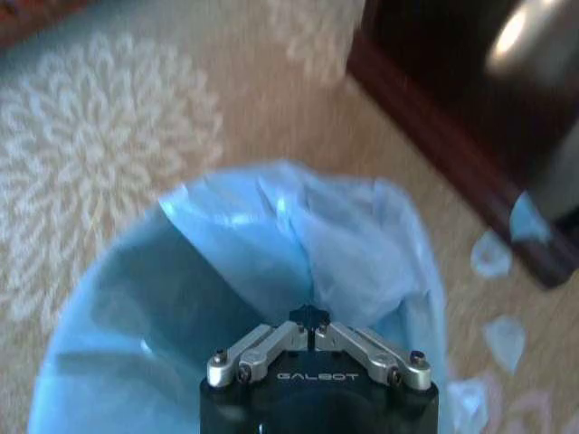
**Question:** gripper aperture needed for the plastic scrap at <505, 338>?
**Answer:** About 56 millimetres

